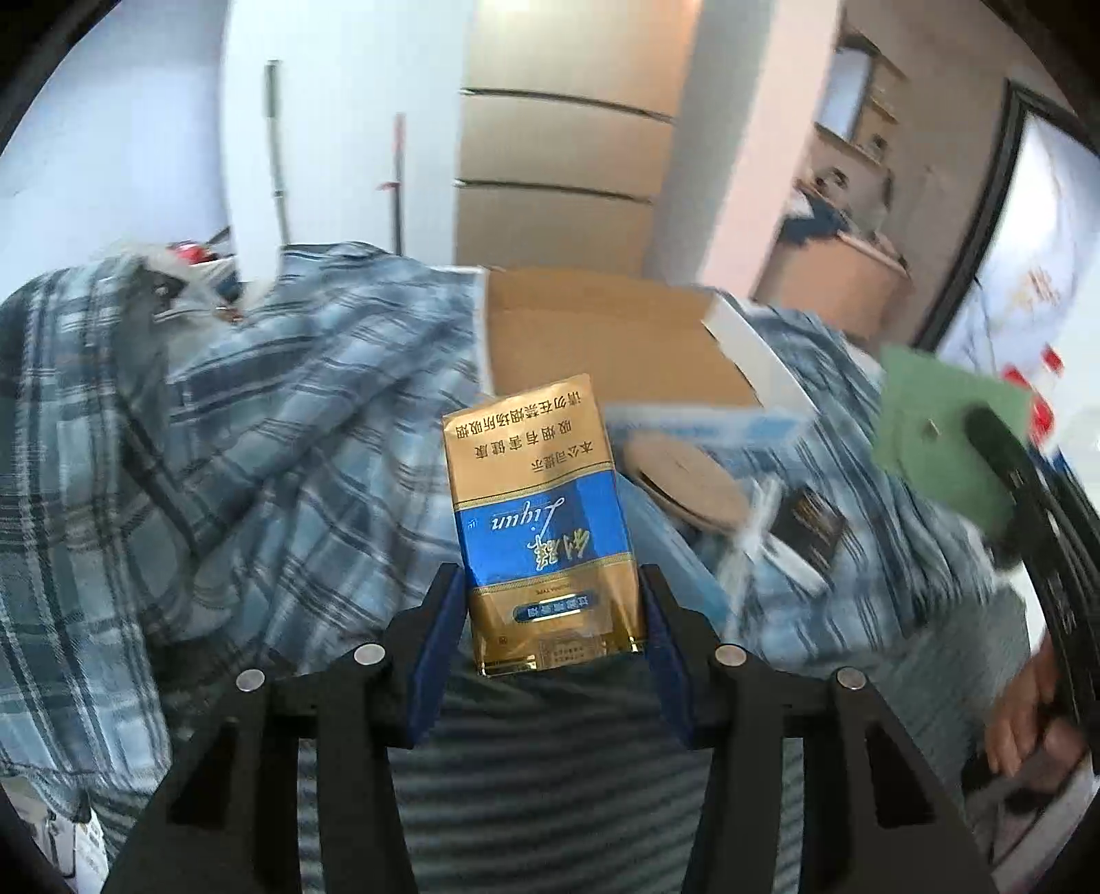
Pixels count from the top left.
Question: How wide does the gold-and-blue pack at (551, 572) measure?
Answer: 4.6 cm

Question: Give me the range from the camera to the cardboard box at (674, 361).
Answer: 35.2 cm

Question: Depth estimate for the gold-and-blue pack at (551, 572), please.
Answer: 11.0 cm

